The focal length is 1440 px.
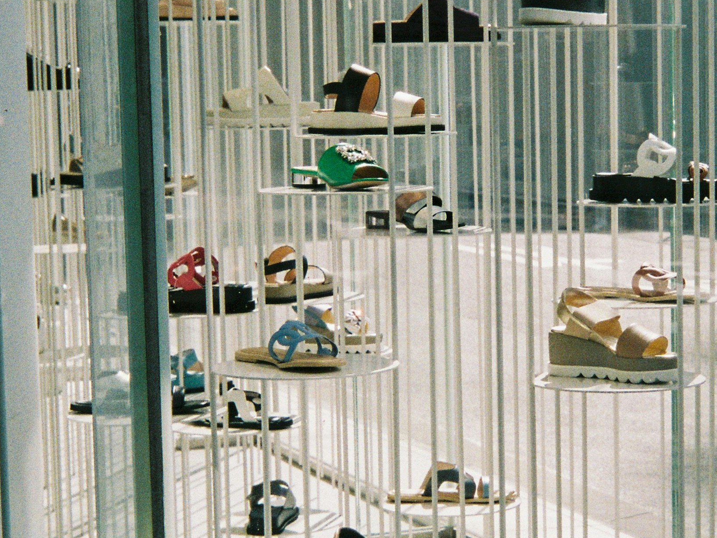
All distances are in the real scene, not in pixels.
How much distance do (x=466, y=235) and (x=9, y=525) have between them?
23.5 feet

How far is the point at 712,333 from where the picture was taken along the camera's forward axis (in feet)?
11.5

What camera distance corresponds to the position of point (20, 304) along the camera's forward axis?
183cm

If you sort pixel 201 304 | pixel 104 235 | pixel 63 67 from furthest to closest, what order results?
pixel 201 304 > pixel 63 67 > pixel 104 235

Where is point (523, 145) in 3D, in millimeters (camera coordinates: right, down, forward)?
(469, -347, 4078)

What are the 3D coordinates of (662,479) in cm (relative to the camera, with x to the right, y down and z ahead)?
(114, 79, 532)

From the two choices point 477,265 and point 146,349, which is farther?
point 477,265

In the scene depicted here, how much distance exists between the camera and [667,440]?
6.39 metres

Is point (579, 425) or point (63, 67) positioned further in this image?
point (579, 425)

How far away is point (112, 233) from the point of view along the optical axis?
5.98 ft

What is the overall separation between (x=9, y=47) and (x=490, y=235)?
59.5 inches

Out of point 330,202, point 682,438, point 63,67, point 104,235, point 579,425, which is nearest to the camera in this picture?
point 104,235

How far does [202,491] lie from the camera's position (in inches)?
260

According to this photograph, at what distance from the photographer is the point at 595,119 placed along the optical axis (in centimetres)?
599

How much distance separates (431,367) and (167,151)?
306cm

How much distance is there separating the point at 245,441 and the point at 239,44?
1376 mm

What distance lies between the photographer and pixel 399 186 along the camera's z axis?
17.4 feet

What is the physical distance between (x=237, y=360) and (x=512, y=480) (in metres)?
3.33

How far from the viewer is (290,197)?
16.5ft

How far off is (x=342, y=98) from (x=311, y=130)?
0.11 m

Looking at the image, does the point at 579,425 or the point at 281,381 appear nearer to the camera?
the point at 281,381

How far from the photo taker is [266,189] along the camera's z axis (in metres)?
3.40

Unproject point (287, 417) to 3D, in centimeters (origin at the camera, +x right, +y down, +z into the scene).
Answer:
(-22, 45, 440)
